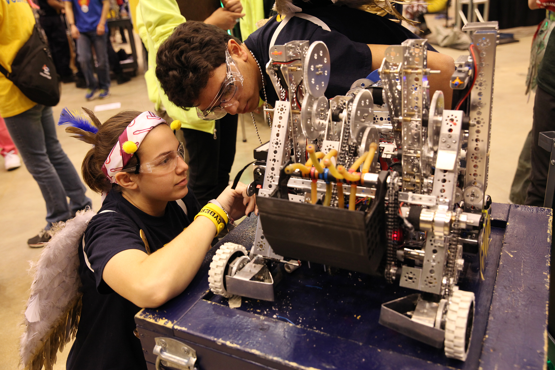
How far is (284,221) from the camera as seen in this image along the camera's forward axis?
2.81ft

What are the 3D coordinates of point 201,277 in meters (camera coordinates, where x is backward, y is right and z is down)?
(-1.17, -0.21, 0.26)

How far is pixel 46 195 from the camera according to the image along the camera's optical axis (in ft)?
8.76

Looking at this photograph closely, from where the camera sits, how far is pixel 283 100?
43.1 inches

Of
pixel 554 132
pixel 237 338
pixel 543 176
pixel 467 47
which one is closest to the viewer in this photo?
pixel 237 338

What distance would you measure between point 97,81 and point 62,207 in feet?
12.2

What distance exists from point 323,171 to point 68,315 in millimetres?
967

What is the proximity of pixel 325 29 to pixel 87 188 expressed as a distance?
9.30 ft

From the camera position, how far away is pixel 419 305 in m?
0.89

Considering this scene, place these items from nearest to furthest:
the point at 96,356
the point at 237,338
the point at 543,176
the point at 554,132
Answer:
the point at 237,338
the point at 96,356
the point at 554,132
the point at 543,176

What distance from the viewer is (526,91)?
8.80ft

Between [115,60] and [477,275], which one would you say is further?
[115,60]

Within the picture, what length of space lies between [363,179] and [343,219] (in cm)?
12

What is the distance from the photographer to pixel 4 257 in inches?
107

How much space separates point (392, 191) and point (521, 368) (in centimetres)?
41

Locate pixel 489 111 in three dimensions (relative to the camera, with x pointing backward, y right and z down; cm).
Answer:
(-90, 46, -16)

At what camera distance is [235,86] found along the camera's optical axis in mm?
1393

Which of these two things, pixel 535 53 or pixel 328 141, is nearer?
pixel 328 141

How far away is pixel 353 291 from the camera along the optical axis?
1.05 m

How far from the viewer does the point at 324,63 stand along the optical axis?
100cm

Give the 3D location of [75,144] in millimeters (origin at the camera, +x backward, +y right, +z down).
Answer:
(-4609, -2236, -448)

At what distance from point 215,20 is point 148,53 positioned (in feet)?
1.46
